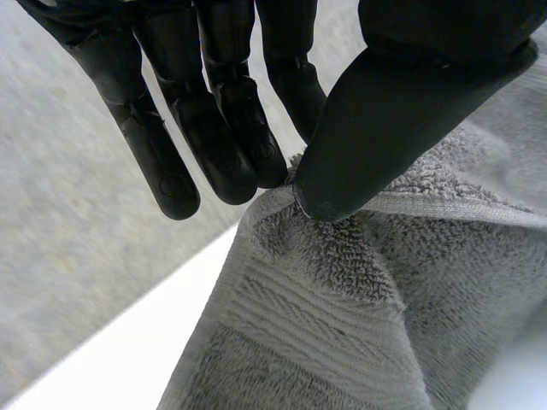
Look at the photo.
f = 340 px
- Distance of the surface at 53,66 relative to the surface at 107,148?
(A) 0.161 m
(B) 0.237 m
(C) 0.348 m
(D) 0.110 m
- A
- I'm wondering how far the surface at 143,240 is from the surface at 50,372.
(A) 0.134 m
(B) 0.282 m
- B
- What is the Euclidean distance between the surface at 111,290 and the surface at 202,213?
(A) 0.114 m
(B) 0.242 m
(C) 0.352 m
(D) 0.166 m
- B
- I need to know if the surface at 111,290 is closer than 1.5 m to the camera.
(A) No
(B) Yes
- B
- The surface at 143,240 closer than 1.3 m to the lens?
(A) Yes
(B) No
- A
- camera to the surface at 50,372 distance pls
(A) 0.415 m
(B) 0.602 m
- B
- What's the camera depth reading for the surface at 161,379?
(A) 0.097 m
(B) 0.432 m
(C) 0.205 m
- B
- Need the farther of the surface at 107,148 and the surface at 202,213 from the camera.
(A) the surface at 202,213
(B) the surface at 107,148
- A
